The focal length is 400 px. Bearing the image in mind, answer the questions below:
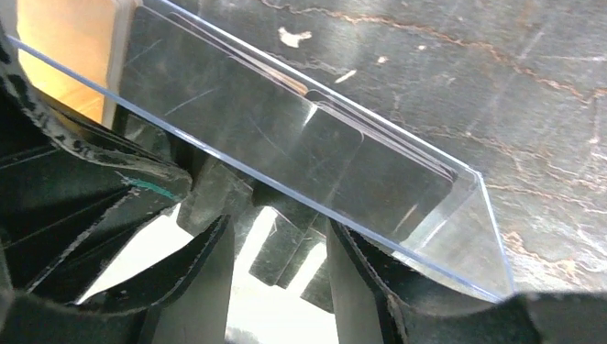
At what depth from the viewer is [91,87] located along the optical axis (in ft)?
0.465

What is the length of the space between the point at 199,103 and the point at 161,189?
3.4cm

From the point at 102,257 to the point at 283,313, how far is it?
4.40 inches

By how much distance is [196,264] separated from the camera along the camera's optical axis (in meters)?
0.093

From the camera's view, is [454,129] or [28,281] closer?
[28,281]

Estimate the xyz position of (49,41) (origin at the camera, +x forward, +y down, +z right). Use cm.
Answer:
(14.0, -4.8, -9.3)

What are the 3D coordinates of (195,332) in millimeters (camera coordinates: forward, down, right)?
(81, 34, -23)

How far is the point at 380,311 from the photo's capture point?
0.224ft

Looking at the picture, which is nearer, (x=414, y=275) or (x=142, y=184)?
(x=414, y=275)

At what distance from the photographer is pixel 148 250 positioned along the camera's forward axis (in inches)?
8.35

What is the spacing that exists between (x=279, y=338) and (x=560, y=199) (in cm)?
15.8

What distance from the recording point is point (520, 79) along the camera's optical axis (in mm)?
126

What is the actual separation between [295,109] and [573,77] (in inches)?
3.41

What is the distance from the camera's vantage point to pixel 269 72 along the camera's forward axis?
5.59 inches

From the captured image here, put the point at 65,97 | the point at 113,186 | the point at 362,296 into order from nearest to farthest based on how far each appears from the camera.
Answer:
the point at 362,296, the point at 113,186, the point at 65,97

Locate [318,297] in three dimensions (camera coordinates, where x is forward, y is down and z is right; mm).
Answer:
(200, 64, 7)

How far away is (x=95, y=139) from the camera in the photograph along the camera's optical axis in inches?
3.90

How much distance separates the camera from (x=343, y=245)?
111 mm

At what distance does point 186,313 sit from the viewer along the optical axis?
2.93 inches

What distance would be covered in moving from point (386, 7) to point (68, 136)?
0.096m

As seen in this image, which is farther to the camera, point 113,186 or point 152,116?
point 152,116

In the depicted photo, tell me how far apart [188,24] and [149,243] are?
0.400 ft

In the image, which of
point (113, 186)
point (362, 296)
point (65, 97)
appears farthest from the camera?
point (65, 97)
